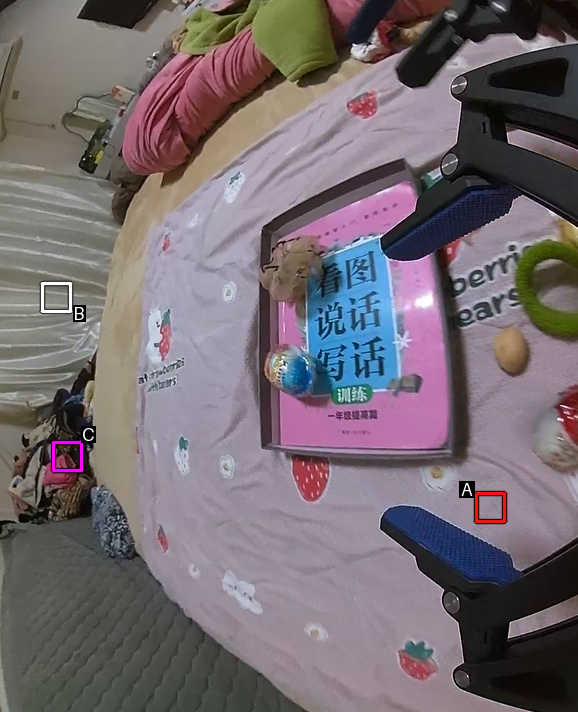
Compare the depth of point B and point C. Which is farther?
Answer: point B
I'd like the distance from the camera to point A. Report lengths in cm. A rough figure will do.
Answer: ~20 cm
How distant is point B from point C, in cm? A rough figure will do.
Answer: ~141 cm
